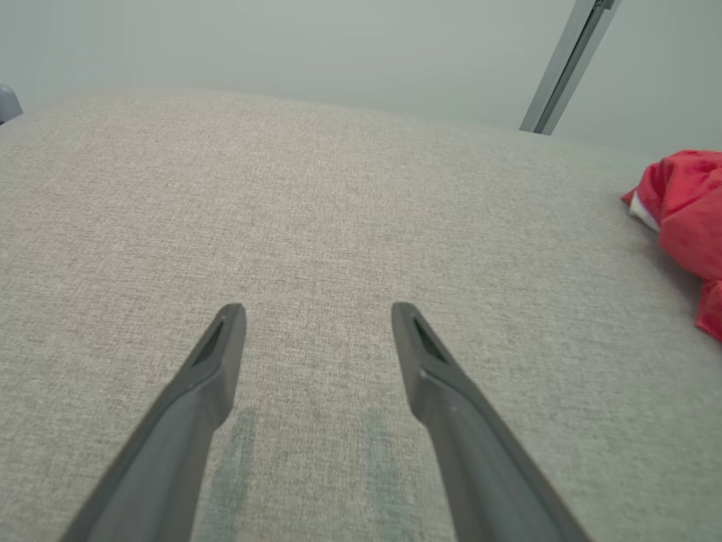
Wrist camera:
Prompt: Measure how far the surface at <659, 480> and the surface at <296, 455> are from each other.
A) 372 millimeters B) 81 millimeters C) 224 millimeters D) 135 millimeters
Response: D)

Prompt: Measure how far the surface at <235, 342> and the surface at <227, 364> are from each other. No need to be exact.
Response: 10 millimeters.

Prompt: Measure how far the surface at <440, 114> and the surface at <582, 124> are from each other.
A) 473 millimeters B) 261 millimeters
Response: B)

Prompt: Hey, which is nearer the camera, the surface at <326, 240> or the surface at <659, 480>?
A) the surface at <659, 480> B) the surface at <326, 240>
Response: A)

Prompt: Distance of the surface at <227, 364> from the lens?
A) 80 millimeters B) 43 millimeters
Response: A)

Prompt: How far is the surface at <235, 342> from me, looking through this camera?
A) 156 millimeters B) 272 millimeters C) 475 millimeters D) 89 millimeters
Response: D)

Prompt: Which is the far one, the surface at <296, 455> or the surface at <440, 114>?
A) the surface at <296, 455> B) the surface at <440, 114>
Response: B)

